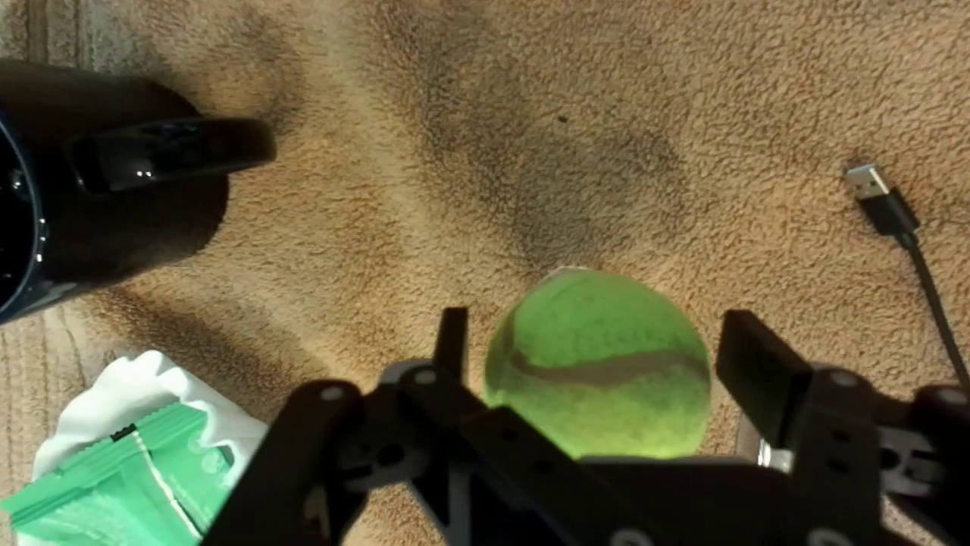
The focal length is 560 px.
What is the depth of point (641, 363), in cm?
13.8
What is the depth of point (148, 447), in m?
0.240
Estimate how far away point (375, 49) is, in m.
0.220
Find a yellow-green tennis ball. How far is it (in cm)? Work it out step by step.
Pixel: (597, 365)
Opposite edges: (487, 360), (709, 367)
Apparent size = √((709 − 487)² + (367 − 360)²) = 222 px
Real size ≈ 5.8 cm
Distance = focal length × real size ÷ apparent size = 560 × 5.8 ÷ 222 = 14.6 cm
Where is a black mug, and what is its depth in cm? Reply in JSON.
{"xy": [116, 161], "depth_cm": 16.3}
